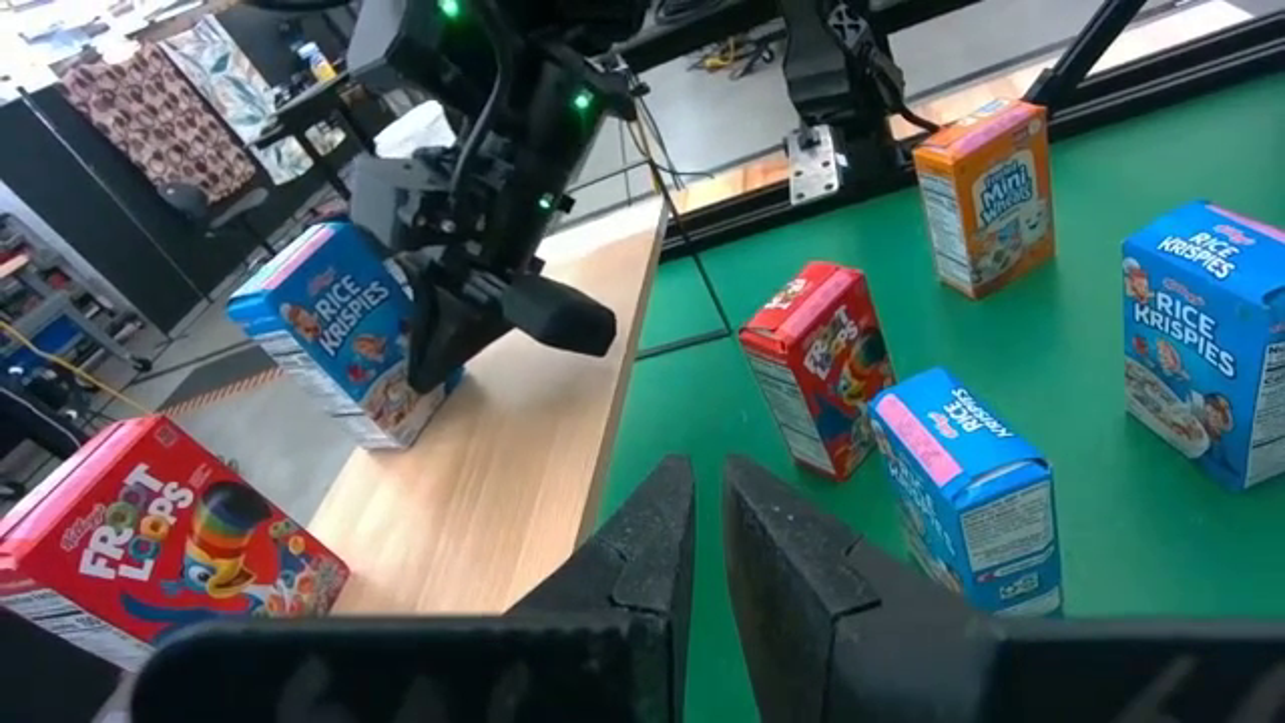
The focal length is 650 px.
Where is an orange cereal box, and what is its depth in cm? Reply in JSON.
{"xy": [984, 157], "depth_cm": 43.1}
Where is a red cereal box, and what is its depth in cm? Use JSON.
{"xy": [149, 549], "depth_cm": 25.4}
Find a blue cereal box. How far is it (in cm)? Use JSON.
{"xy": [1207, 254], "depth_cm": 27.7}
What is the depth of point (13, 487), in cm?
343.9
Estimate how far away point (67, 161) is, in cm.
401.6
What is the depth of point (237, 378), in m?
3.57
